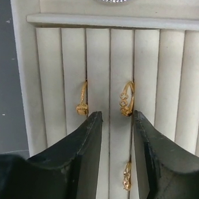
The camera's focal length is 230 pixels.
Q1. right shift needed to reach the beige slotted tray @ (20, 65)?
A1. no

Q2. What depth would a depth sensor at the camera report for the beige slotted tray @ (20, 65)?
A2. about 5.4 inches

